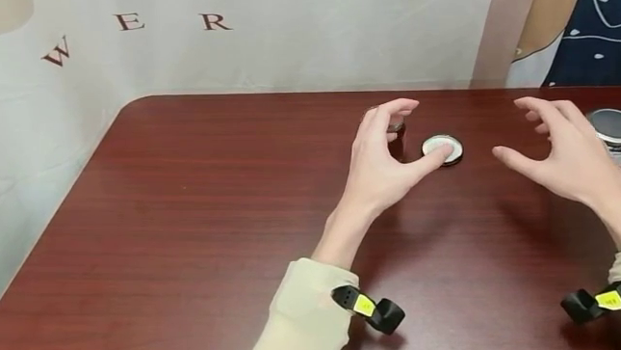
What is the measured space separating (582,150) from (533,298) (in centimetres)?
18.0

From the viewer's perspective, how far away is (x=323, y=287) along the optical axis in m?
0.401

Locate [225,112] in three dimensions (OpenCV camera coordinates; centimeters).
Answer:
(-13.4, -11.2, 74.1)

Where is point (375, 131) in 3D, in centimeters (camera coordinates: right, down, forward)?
(6.5, -4.9, 45.0)

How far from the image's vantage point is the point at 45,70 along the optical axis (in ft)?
1.952

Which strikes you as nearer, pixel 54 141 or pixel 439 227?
pixel 439 227

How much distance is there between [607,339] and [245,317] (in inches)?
14.15

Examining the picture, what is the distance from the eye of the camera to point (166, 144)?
694 millimetres

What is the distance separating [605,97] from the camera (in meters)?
0.616

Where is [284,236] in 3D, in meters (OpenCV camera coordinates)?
(-0.030, 0.080, 0.562)

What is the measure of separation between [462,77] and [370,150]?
307 millimetres

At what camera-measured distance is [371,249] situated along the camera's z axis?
541mm

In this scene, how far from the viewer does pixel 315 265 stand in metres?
0.409

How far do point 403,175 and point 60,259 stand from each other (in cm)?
42.9

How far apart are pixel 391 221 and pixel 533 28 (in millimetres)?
343

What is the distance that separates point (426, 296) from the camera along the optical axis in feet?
1.585

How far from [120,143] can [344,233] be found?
0.439 metres

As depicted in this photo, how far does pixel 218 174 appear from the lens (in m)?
0.645

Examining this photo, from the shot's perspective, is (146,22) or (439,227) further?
(146,22)

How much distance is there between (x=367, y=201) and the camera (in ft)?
1.398
